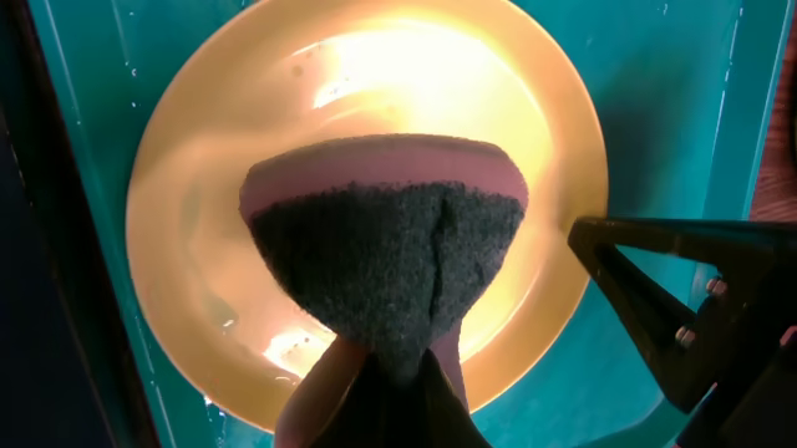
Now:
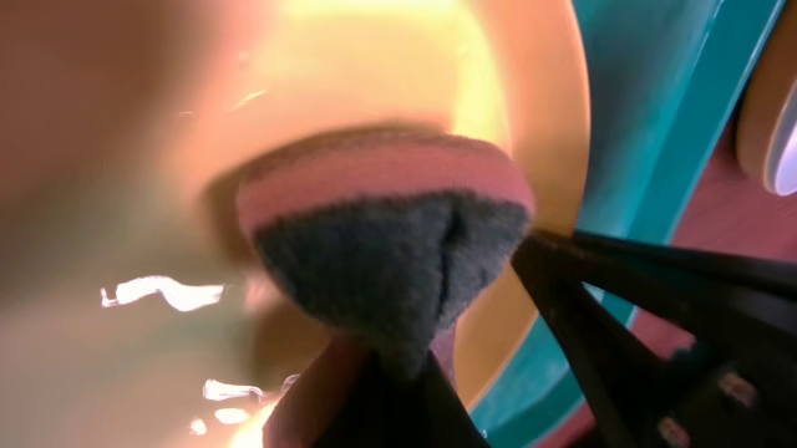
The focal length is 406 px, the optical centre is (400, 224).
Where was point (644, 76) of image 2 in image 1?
[671, 122]
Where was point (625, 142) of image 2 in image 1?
[668, 171]
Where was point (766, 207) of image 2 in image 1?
out of view
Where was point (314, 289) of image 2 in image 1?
moved
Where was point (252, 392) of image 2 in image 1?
hidden
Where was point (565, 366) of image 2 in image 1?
[659, 392]
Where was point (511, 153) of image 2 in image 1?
[563, 167]
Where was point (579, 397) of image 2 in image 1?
[678, 426]
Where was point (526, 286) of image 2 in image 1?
[584, 262]
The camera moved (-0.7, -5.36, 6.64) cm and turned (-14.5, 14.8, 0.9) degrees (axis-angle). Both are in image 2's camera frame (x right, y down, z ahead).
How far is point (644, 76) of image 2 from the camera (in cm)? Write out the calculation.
Same point in image 1: (671, 122)
Lens distortion: small
With the camera's turn undone = (671, 122) rotated by (14.5, -14.8, -0.9) degrees = (554, 21)
Disparity in x = 554 - 644 = -90 px
Pixels from centre = 554 - 400 = 154 px
Depth = (focal length × move right - pixels from centre × move ahead) / disparity = (406 × (-0.7) - 154 × 6.64) / (-90) = (-284.2 - 1022.56) / (-90) = -1306.76 / (-90) = 14.5 cm
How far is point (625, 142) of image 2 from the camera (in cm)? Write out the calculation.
Same point in image 1: (668, 171)
Lens distortion: small
With the camera's turn undone = (668, 171) rotated by (14.5, -14.8, -0.9) degrees = (547, 71)
Disparity in x = 547 - 625 = -78 px
Pixels from centre = 547 - 400 = 147 px
Depth = (focal length × move right - pixels from centre × move ahead) / disparity = (406 × (-0.7) - 147 × 6.64) / (-78) = (-284.2 - 976.08) / (-78) = -1260.28 / (-78) = 16.2 cm
